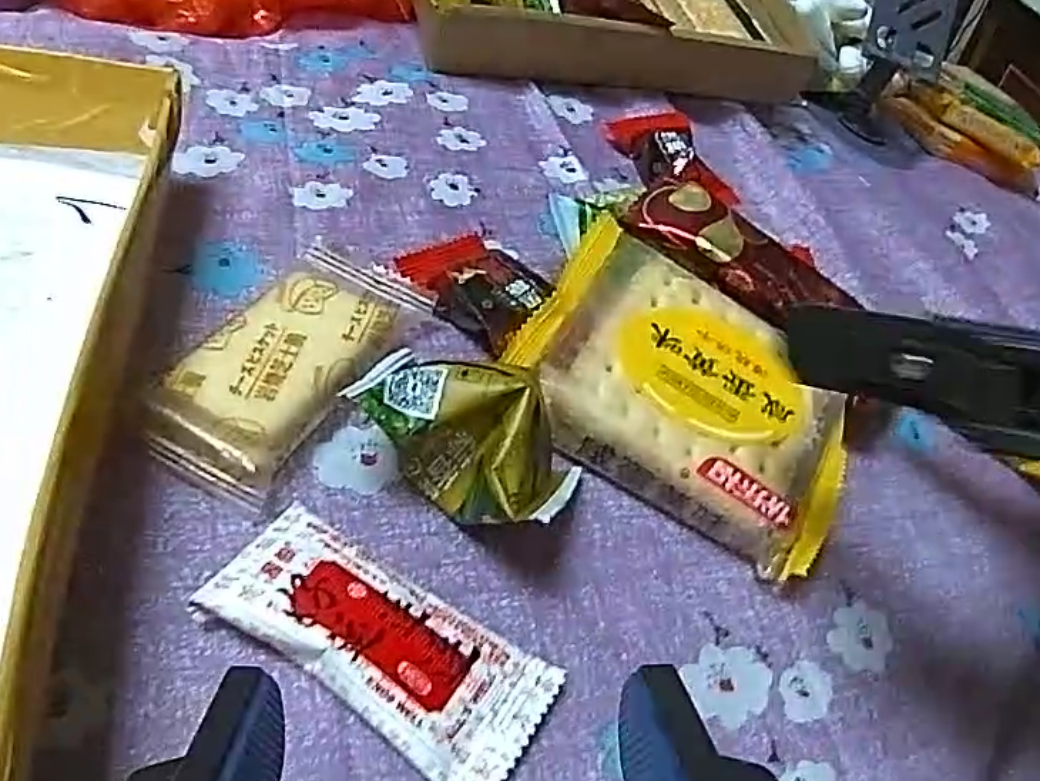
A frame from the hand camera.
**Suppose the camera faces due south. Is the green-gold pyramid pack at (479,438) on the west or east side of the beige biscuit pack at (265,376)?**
west

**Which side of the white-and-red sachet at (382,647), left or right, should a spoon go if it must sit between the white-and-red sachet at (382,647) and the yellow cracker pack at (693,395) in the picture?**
right

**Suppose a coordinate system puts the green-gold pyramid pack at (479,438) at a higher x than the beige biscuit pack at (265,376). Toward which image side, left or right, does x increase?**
right

